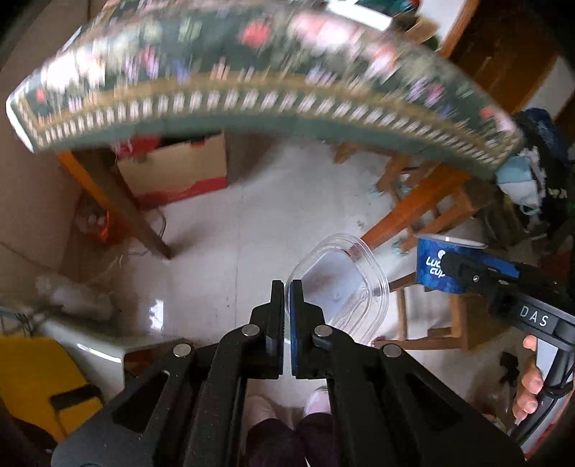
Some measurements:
Where in the image do you see a dark flowered cloth, and how far from the camera (in cm)? If something is missing from the image, reply "N/A".

(x=252, y=90), 16.4 cm

Give the depth of the spot at (x=391, y=127) relative to the camera. Use cm. Digits only.

20.0

How far away does the spot at (x=240, y=81) sit from the point where this was shot, in cm? Digits only.

15.4

Need the farther of the spot at (x=308, y=160) and the cardboard box at pixel (x=176, y=172) from the camera. If something is missing from the image, reply "N/A".

spot at (x=308, y=160)

